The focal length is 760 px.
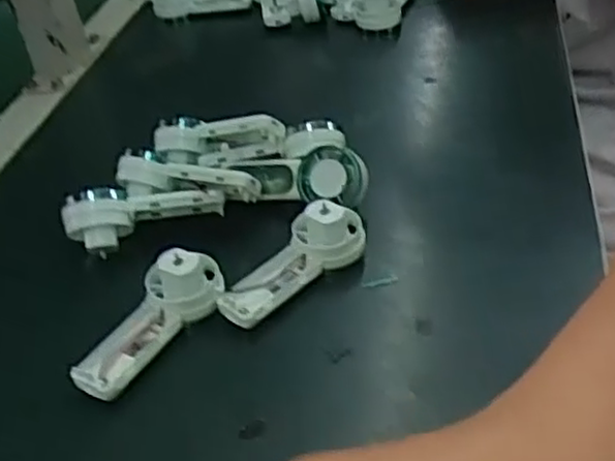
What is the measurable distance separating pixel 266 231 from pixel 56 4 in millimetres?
302

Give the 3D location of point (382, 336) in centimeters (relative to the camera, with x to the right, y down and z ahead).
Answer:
(3.7, 5.2, 37.6)

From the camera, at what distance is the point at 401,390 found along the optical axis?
354 mm

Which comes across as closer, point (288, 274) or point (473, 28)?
point (288, 274)

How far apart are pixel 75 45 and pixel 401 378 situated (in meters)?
0.441

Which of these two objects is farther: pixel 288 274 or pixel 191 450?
pixel 288 274

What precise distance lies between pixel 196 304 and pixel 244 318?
1.05 inches

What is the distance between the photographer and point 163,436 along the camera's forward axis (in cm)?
36.7

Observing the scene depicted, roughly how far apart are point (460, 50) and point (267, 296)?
0.316 m

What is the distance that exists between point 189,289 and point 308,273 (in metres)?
0.063

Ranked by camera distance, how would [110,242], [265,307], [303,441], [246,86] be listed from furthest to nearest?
[246,86]
[110,242]
[265,307]
[303,441]

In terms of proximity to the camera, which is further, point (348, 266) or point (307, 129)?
point (307, 129)

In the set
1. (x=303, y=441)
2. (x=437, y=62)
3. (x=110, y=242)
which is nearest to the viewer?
(x=303, y=441)

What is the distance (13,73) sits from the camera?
0.643m

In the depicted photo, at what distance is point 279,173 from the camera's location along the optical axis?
18.25 inches

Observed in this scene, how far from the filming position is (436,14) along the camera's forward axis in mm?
655

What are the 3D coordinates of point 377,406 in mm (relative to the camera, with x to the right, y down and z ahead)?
(33, 82, 351)

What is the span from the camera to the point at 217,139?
0.479m

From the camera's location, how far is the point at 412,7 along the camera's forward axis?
0.668 meters

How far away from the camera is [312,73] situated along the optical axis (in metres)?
0.625

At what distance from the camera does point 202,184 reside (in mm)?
453

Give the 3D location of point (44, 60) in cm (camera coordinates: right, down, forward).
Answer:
(-21.7, -14.1, 63.5)

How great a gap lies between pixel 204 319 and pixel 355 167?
0.404ft
